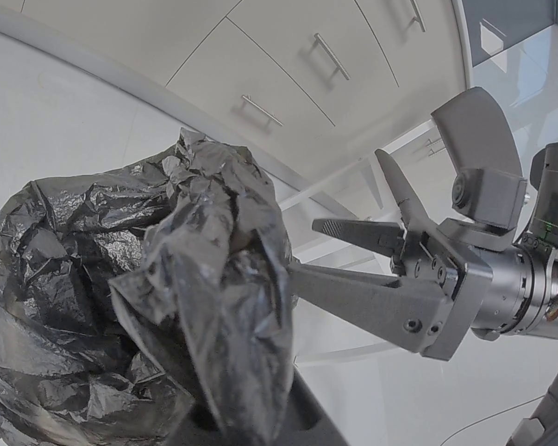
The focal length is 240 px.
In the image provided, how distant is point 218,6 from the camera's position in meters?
0.351

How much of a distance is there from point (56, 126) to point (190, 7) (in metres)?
0.364

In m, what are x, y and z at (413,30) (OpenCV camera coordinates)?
(0.338, -0.457, 0.437)

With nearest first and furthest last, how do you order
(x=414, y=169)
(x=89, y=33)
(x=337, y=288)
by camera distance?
(x=337, y=288) < (x=89, y=33) < (x=414, y=169)

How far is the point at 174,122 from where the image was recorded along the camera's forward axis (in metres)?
0.634

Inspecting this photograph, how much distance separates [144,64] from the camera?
420mm

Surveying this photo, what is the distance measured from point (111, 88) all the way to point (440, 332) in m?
0.757

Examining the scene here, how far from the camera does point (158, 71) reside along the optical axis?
0.449 meters

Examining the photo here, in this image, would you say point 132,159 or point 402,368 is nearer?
point 132,159

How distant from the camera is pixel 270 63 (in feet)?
1.619

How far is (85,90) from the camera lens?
1.357 feet

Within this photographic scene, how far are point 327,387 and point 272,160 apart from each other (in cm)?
83.7

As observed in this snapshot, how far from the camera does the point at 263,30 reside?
0.418 metres

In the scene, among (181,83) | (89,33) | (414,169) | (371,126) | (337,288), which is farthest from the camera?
(414,169)

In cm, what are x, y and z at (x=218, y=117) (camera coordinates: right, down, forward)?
(-16.5, -29.6, 61.4)

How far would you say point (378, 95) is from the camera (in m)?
0.620

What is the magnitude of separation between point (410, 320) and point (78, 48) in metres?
0.740

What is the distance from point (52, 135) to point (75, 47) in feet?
0.802

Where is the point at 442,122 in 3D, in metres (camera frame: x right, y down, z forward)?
(0.420, -0.249, 0.518)

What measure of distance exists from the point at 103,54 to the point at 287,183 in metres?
0.820

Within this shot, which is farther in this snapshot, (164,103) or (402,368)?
(402,368)

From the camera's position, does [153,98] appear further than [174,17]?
Yes

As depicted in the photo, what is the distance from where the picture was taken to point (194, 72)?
47.5 centimetres
